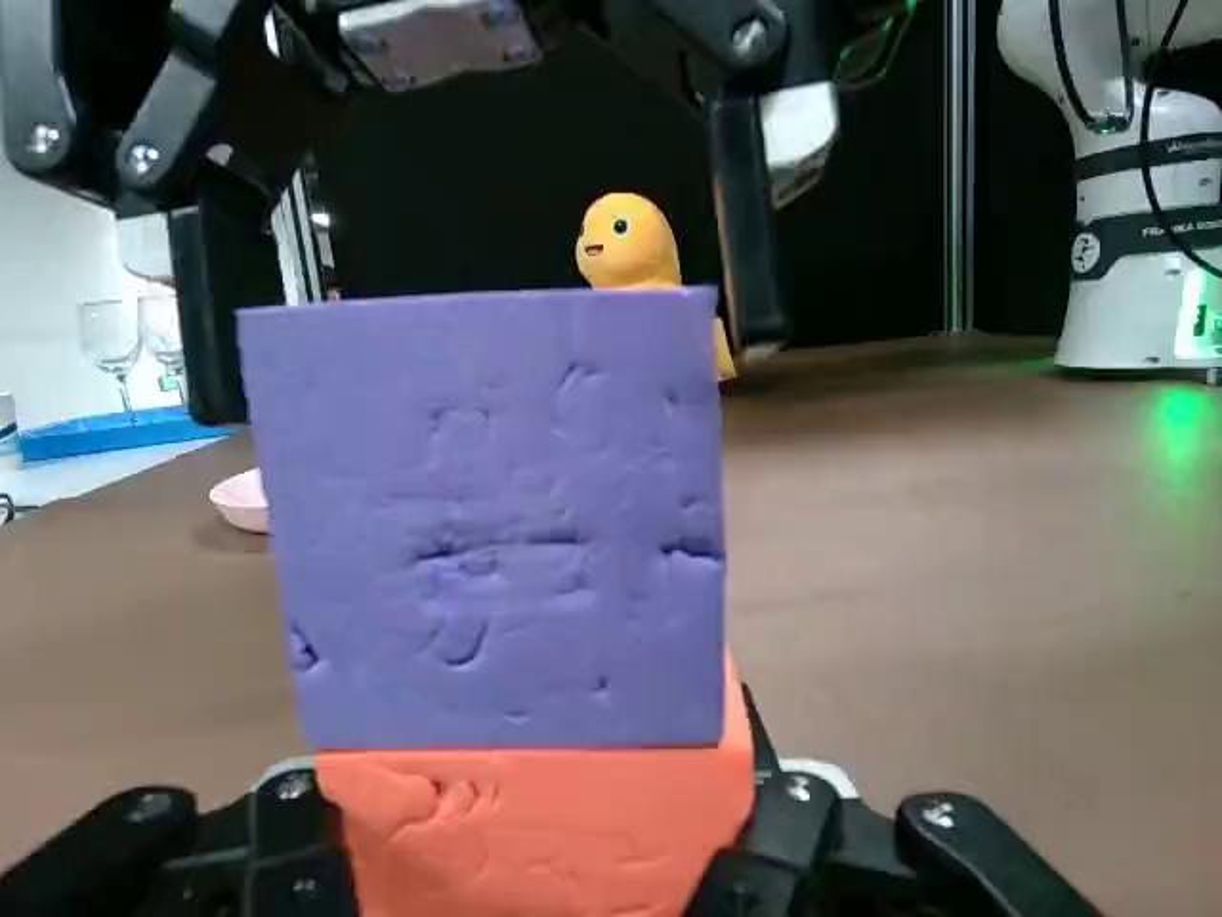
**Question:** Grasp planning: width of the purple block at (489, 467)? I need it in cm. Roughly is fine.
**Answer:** I'd put it at 6 centimetres.

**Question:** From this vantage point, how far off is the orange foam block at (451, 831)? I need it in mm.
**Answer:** 102 millimetres or so.

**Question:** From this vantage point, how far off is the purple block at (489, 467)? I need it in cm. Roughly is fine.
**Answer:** The purple block at (489, 467) sits about 9 centimetres away.

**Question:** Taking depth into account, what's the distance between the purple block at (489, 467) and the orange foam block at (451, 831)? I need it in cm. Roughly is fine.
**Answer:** I get 5 centimetres.

